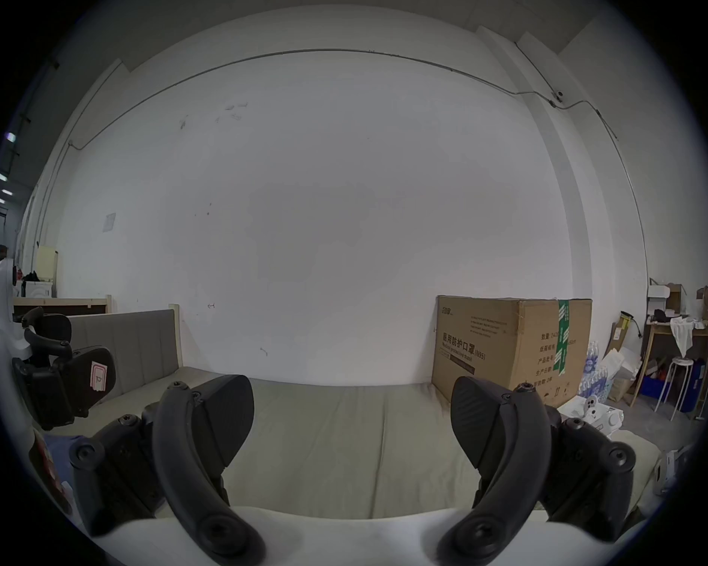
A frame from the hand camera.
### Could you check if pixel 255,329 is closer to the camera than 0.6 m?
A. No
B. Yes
A. No

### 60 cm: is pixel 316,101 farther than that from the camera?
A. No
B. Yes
B. Yes

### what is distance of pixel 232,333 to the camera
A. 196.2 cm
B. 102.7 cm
B. 102.7 cm

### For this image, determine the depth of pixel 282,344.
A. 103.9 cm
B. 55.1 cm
A. 103.9 cm

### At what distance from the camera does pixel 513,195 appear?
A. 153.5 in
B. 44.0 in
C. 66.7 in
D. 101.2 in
B. 44.0 in

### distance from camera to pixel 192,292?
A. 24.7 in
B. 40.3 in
B. 40.3 in

